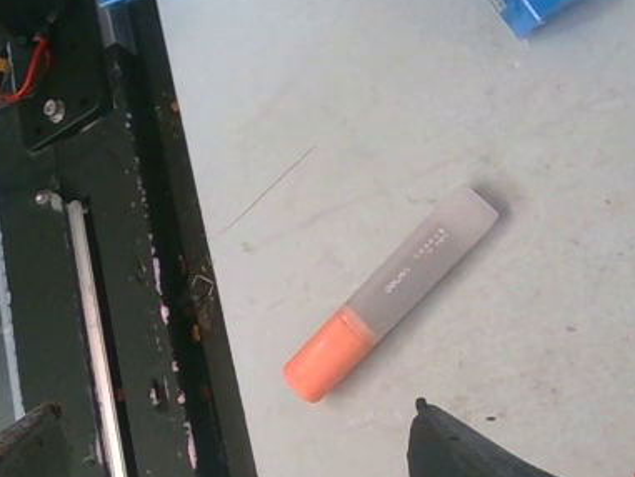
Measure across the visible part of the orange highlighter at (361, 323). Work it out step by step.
Physical span ≈ 11.6 cm
Edges: (296, 391), (481, 199)
Apparent span = √((481 - 296)² + (391 - 199)²) = 267 px
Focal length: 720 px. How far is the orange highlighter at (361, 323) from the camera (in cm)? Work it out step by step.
Distance = focal length · physical span / apparent span = 720 · 11.6 / 267 = 31.3 cm
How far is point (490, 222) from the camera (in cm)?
30.2
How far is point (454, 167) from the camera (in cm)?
32.1
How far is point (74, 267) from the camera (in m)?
0.44
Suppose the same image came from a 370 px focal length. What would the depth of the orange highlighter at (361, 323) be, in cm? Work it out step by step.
Distance = focal length · physical span / apparent span = 370 · 11.6 / 267 = 16.1 cm
